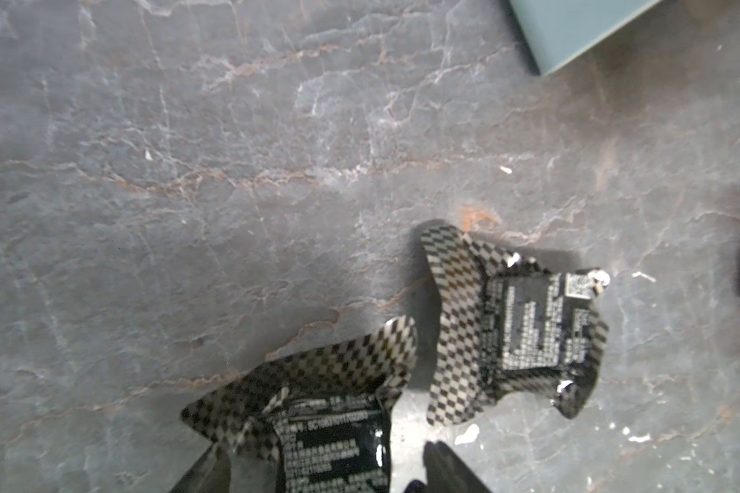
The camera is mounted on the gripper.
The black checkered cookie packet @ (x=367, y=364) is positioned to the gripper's right.
